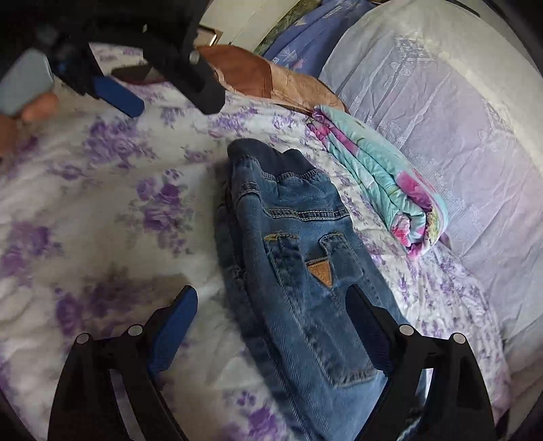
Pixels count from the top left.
Looking through the camera, the surface at <320, 137> is about forty-nine centimetres away.
Of the surface at <369, 169> and the surface at <143, 247>, the one sitting further away is the surface at <369, 169>.
The floral bedsheet at <102, 204> appears at a camera distance of eleven centimetres.
The surface at <326, 116> is at a depth of forty-nine centimetres.
Of the surface at <267, 321> and the surface at <272, 59>, nearest the camera position is the surface at <267, 321>.
